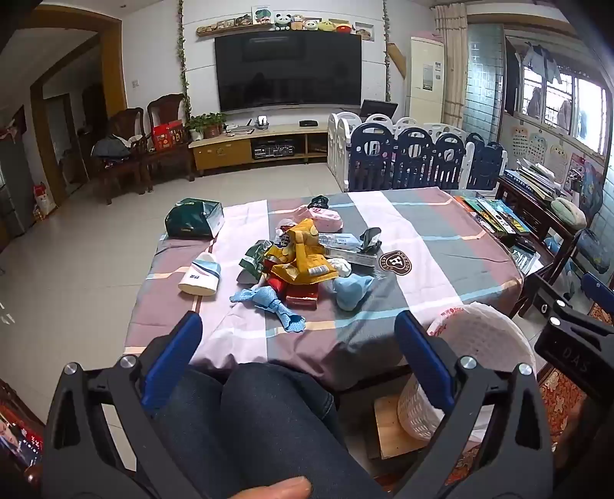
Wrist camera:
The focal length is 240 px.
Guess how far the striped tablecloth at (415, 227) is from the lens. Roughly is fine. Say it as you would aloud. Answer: Sixty-two centimetres
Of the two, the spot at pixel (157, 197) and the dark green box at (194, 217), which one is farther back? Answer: The spot at pixel (157, 197)
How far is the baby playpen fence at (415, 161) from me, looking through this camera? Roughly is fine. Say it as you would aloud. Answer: One hundred sixty-six centimetres
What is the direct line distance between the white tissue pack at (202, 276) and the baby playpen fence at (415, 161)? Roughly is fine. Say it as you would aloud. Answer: One hundred eighty-three centimetres
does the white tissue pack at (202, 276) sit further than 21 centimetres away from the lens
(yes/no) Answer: Yes
